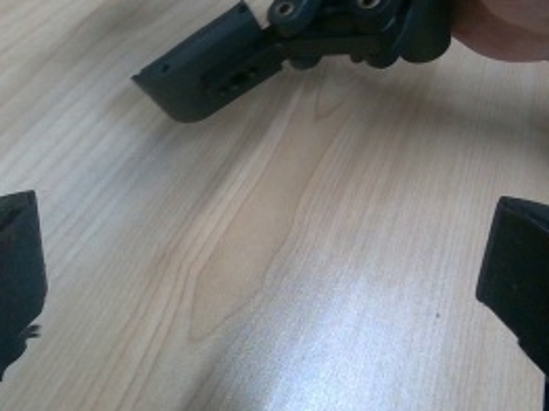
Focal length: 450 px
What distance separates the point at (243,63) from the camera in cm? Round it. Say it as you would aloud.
thirteen centimetres
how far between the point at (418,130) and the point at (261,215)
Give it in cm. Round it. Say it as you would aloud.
eleven centimetres
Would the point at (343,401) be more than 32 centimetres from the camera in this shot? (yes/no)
no
